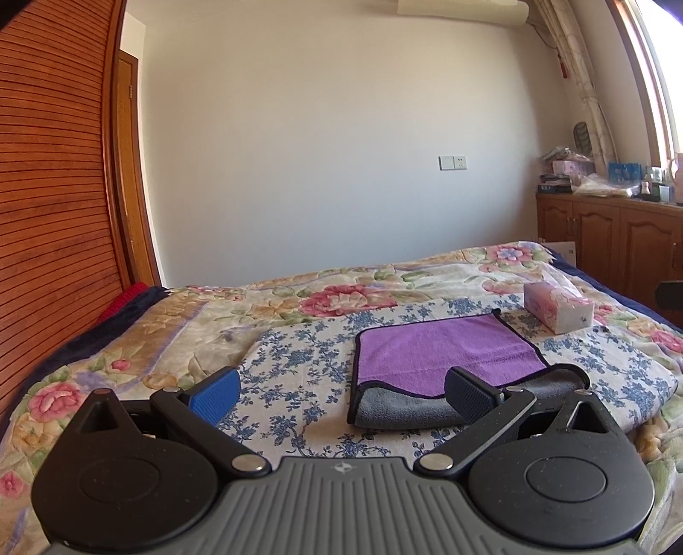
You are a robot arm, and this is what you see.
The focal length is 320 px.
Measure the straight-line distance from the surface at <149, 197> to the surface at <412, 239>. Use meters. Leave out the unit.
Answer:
1.6
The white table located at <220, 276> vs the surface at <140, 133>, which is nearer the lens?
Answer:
not in frame
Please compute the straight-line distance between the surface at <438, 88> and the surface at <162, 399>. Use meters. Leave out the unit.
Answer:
1.9
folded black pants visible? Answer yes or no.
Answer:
no
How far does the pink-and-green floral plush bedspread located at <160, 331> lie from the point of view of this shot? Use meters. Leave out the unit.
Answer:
0.7
